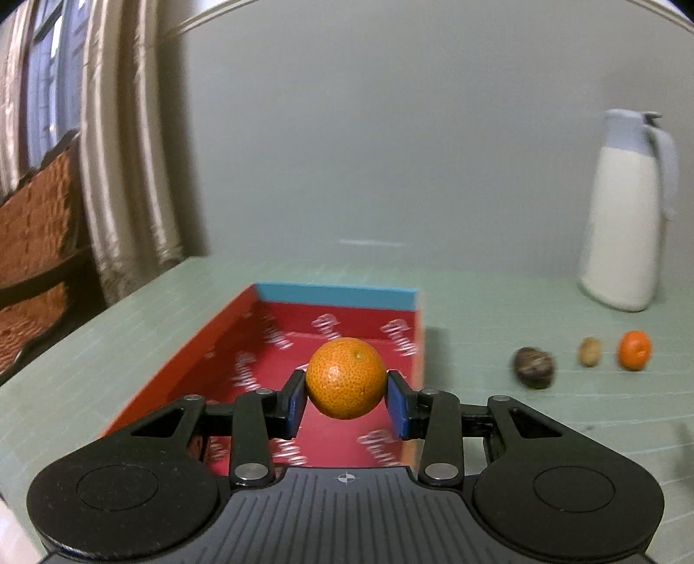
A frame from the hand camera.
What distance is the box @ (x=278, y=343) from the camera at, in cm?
30.9 centimeters
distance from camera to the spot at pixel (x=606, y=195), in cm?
28.5 centimeters
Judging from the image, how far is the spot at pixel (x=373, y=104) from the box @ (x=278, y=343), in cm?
37.6 centimeters
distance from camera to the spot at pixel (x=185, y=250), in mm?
661 millimeters
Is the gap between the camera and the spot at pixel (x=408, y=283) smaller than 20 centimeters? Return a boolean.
false
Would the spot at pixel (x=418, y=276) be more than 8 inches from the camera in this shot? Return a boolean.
true
